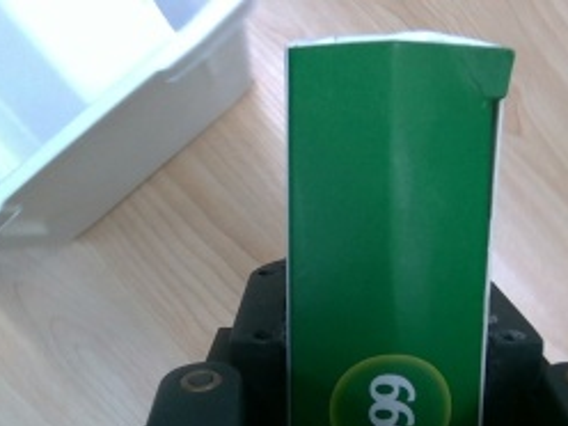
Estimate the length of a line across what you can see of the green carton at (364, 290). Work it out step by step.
Actual span ≈ 2.9 cm
Endpoints: (289, 290), (486, 290)
Span in the image = 486 - 289 = 197 px
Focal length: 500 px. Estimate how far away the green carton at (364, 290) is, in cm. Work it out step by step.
Depth = focal length · actual span / span in the image = 500 · 2.9 / 197 = 7.4 cm
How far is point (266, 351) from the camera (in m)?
0.08
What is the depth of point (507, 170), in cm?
30.5
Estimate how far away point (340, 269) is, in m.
0.07
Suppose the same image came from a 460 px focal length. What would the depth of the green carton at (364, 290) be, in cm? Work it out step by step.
Depth = focal length · actual span / span in the image = 460 · 2.9 / 197 = 6.8 cm
